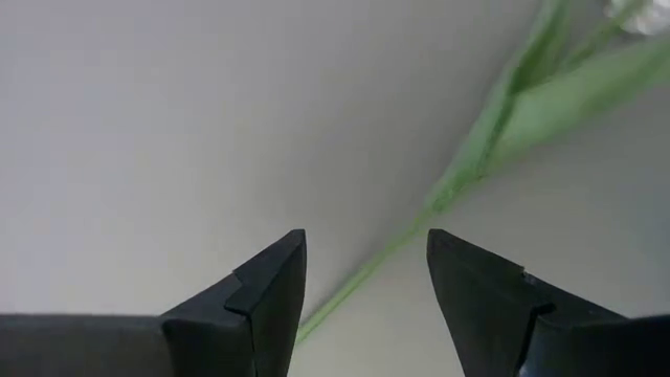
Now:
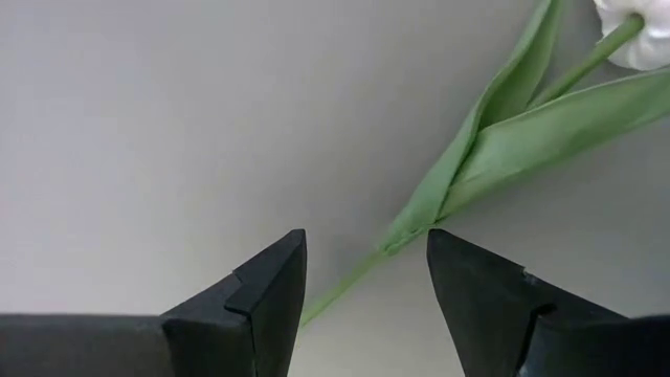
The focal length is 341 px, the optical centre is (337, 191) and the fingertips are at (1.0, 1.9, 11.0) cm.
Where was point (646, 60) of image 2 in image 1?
[654, 25]
